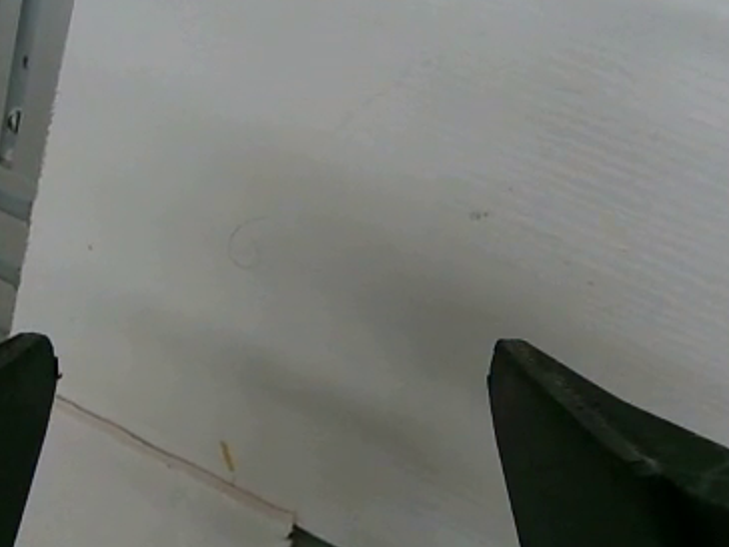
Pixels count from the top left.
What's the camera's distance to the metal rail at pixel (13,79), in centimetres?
about 29.7 centimetres
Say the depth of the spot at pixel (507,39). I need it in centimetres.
about 22.7 centimetres
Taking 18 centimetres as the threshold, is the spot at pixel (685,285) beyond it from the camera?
yep
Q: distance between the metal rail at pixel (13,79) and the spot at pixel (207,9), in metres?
about 0.100 metres
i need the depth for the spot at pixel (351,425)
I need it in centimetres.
about 27.3 centimetres
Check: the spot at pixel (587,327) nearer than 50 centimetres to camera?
yep
